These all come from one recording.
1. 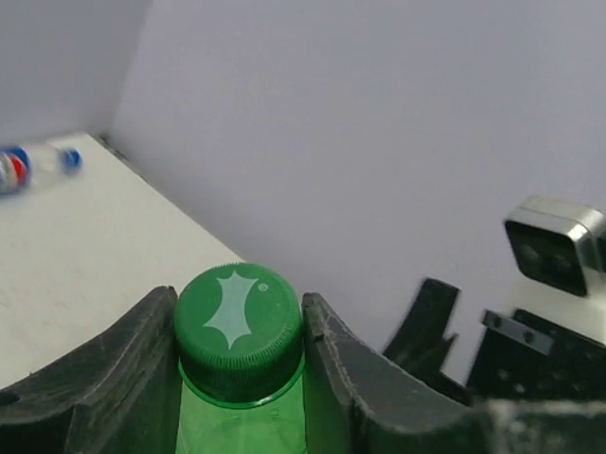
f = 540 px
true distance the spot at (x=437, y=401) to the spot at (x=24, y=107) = 80.4 cm.
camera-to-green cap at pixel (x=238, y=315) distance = 11.8 cm.
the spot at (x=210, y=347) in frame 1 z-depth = 11.2 cm.
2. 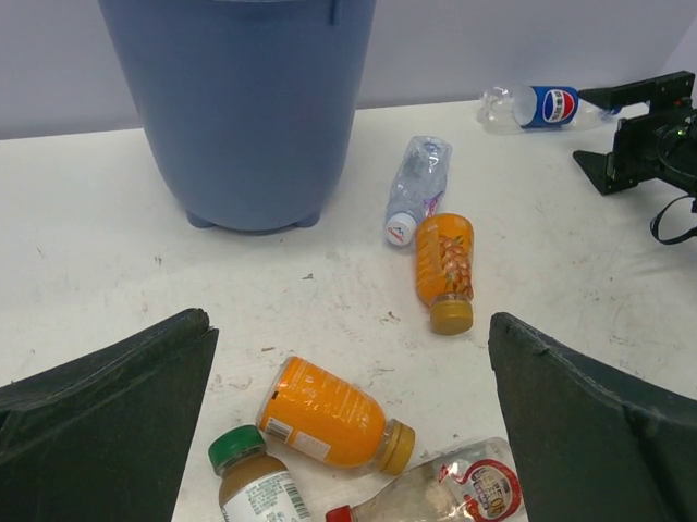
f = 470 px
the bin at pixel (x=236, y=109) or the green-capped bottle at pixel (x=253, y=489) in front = The green-capped bottle.
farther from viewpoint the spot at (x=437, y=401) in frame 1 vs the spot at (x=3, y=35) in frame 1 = The spot at (x=3, y=35) in frame 1.
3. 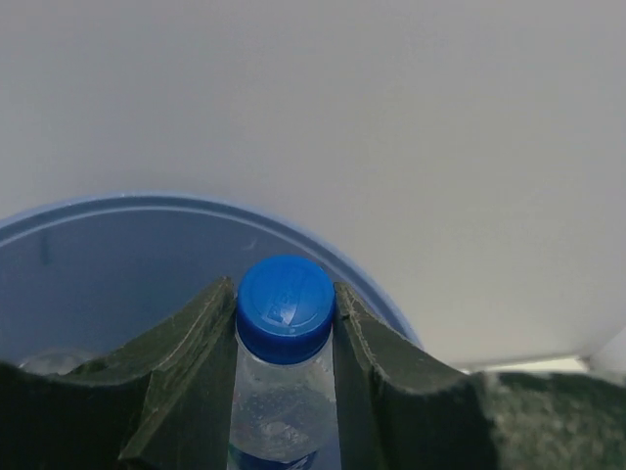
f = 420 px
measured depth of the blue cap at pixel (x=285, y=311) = 11.8 cm.
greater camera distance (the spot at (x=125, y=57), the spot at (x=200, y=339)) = The spot at (x=125, y=57).
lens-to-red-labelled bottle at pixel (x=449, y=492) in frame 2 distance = 32.3 cm.
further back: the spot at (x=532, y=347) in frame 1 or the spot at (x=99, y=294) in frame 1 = The spot at (x=99, y=294) in frame 1.
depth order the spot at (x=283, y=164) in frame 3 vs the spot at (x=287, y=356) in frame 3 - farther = The spot at (x=283, y=164) in frame 3.
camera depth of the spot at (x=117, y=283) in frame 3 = 26.3 cm.
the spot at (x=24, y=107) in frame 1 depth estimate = 73.6 cm.
